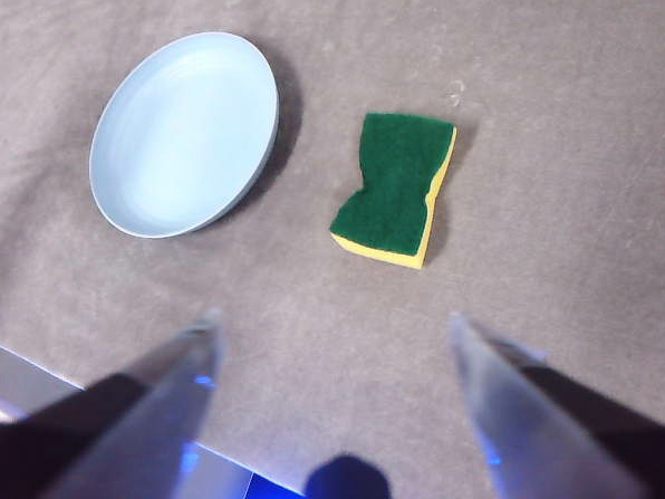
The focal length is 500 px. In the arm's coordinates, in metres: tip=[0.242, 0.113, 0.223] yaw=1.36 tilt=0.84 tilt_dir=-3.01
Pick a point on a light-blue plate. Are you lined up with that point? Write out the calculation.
Light-blue plate: pixel (182, 142)
Spot straight below the gripper: (454, 396)
Gap right in the image ≈ -0.230 m
Gap up in the image ≈ 0.228 m
Image right, in the arm's axes = (cos(yaw), sin(yaw)) = (cos(1.36), sin(1.36)) = (0.209, 0.978)
Image up, in the arm's axes = (-sin(yaw), cos(yaw)) = (-0.978, 0.209)
Move = gap right × image right + gap up × image up = -0.230 × (0.209, 0.978) + 0.228 × (-0.978, 0.209) = (-0.271, -0.177) m
Goal = tip + move = (0.242, 0.113) + (-0.271, -0.177) = (-0.029, -0.064) m
Distance to move = √((-0.271)² + (-0.177)²) = 0.324 m
Lined up (within 0.02 m)? 0.324 ≥ 0.02, so no
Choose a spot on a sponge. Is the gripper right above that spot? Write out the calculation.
Sponge: pixel (383, 224)
Spot straight below the gripper: (454, 396)
Gap right in the image ≈ -0.033 m
Gap up in the image ≈ 0.106 m
Image right, in the arm's axes = (cos(yaw), sin(yaw)) = (cos(1.36), sin(1.36)) = (0.209, 0.978)
Image up, in the arm's axes = (-sin(yaw), cos(yaw)) = (-0.978, 0.209)
Move = gap right × image right + gap up × image up = -0.033 × (0.209, 0.978) + 0.106 × (-0.978, 0.209) = (-0.111, -0.010) m
Goal = tip + move = (0.242, 0.113) + (-0.111, -0.010) = (0.131, 0.103) m
Distance to move = √((-0.111)² + (-0.010)²) = 0.111 m
Lined up (within 0.02 m)? 0.111 ≥ 0.02, so no
